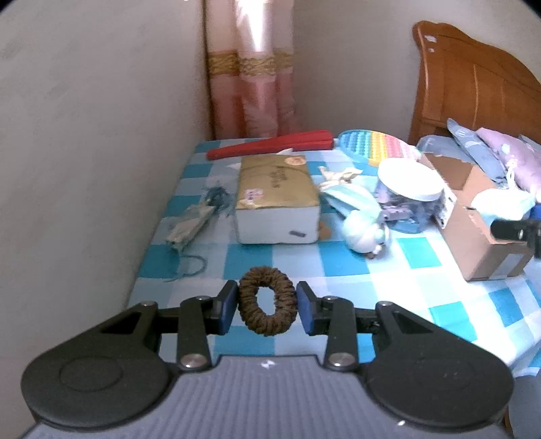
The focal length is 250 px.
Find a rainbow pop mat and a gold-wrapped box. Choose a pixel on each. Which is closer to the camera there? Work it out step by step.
Rainbow pop mat: at (375, 148), depth: about 50.3 cm
Gold-wrapped box: at (277, 199), depth: about 26.7 cm
Depths: 26.7 < 50.3
Answer: gold-wrapped box
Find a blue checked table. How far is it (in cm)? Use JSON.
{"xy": [342, 263], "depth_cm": 27.3}
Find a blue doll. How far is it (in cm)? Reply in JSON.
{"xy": [358, 216], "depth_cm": 27.2}
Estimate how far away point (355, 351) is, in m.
0.061
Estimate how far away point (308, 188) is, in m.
0.285
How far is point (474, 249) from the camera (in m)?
0.220
